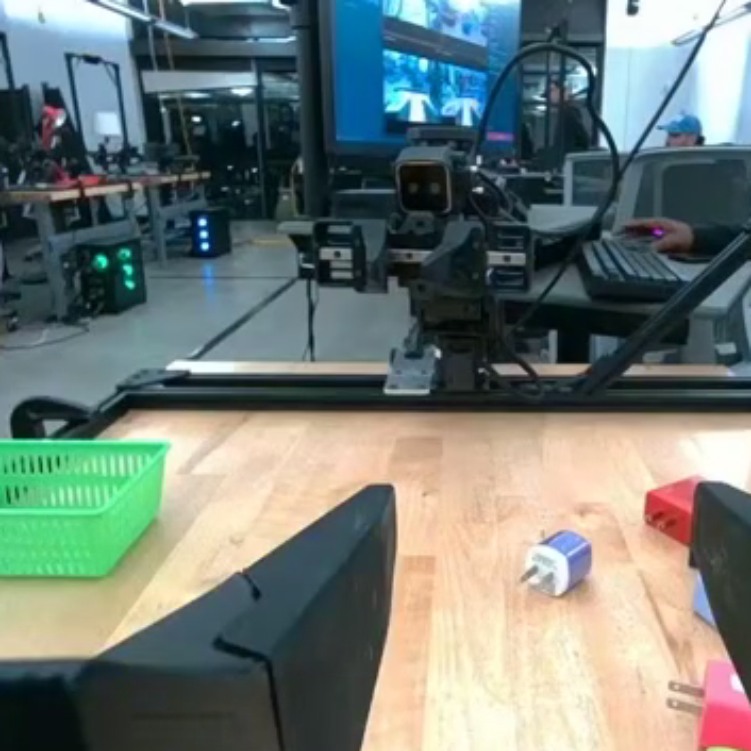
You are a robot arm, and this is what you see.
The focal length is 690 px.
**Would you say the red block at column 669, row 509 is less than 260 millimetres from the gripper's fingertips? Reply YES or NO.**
NO

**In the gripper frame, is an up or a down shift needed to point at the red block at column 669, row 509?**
down

